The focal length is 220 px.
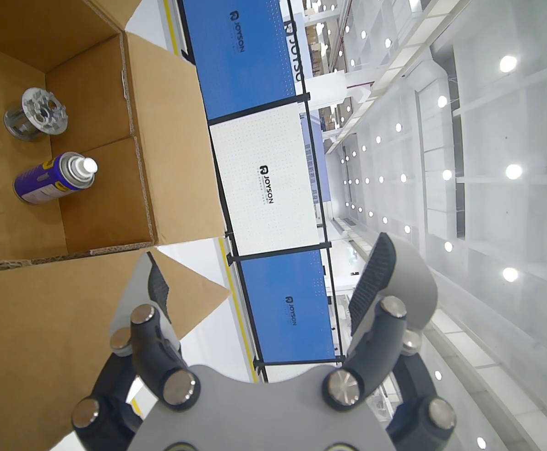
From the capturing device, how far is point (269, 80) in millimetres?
2211

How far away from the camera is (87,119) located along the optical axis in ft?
0.962

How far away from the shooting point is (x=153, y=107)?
1.010 feet

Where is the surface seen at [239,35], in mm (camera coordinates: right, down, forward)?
(-349, -1886, 2141)

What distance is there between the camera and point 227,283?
7.852 feet

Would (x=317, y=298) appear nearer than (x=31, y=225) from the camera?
No

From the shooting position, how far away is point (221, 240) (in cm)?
242.5

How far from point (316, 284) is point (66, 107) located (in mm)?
2506

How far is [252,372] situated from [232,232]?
178.6 centimetres

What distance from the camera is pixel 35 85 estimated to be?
11.41 inches

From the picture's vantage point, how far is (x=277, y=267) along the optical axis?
2.547m

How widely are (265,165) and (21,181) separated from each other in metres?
2.222

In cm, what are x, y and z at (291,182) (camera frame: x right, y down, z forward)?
(15.3, -42.2, 238.6)

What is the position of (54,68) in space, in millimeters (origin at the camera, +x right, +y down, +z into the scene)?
(-326, -235, 296)

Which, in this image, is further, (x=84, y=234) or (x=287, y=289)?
(x=287, y=289)

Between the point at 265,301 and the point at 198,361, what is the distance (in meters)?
1.075

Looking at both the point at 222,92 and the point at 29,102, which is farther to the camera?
the point at 222,92

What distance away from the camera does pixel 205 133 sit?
0.384m

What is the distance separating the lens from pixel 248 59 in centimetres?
218.8

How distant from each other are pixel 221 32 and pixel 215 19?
0.144m

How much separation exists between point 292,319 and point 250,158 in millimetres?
1922
